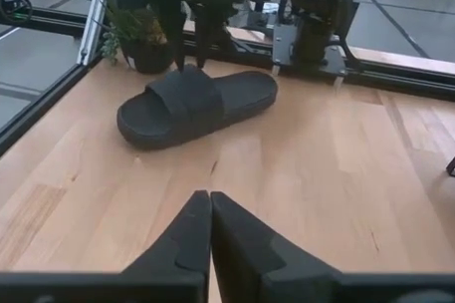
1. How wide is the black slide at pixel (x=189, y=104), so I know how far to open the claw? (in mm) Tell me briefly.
The black slide at pixel (x=189, y=104) has a width of 84 millimeters.
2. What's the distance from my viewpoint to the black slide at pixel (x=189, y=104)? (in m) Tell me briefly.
In this image, the depth of the black slide at pixel (x=189, y=104) is roughly 0.371 meters.
